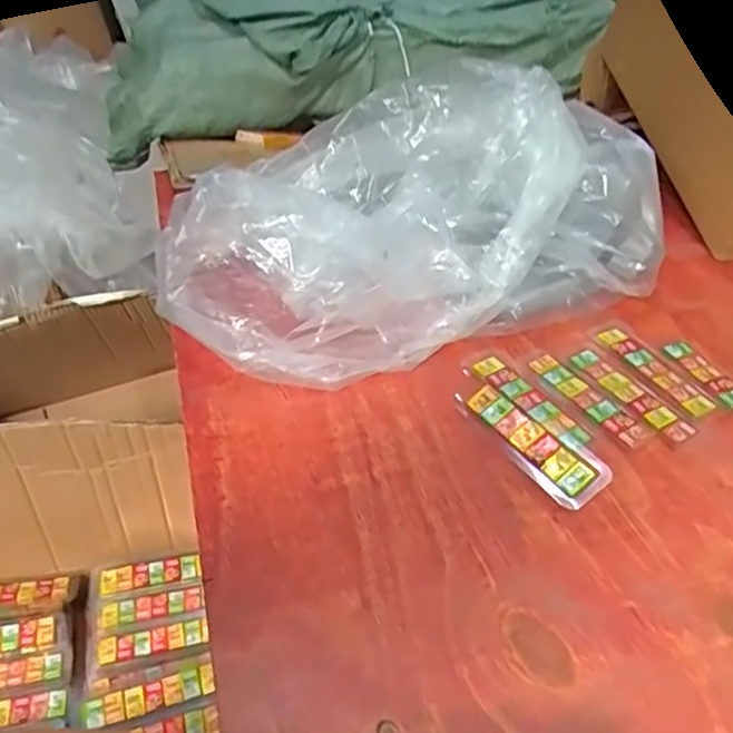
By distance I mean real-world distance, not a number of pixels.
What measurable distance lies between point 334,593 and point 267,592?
4.3cm

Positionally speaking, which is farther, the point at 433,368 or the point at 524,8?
the point at 524,8

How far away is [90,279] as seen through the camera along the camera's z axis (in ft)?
4.496

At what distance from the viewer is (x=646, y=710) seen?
1.280 feet

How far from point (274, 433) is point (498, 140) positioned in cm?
33.2

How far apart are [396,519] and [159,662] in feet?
1.185

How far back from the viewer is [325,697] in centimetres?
39.0

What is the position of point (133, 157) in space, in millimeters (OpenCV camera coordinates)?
(-329, -295, 956)

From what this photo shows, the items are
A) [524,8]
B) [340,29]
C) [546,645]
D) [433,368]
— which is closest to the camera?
[546,645]

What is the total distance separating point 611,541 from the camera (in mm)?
480

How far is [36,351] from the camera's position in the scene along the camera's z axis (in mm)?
1004

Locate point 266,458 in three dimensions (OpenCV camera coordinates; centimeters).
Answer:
(-7.6, 7.0, 52.0)

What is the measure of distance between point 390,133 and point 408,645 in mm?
462

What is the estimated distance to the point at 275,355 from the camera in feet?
1.875

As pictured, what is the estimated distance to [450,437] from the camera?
549 millimetres

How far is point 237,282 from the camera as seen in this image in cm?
56.3

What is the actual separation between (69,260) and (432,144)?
898 mm

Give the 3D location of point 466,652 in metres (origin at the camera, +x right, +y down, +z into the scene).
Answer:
(0.061, 0.175, 0.414)

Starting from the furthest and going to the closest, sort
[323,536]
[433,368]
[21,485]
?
[21,485], [433,368], [323,536]

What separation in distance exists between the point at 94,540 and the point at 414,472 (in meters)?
0.412

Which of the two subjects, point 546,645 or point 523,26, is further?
point 523,26

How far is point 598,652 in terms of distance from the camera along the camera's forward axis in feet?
1.366

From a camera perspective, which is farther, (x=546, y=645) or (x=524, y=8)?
(x=524, y=8)
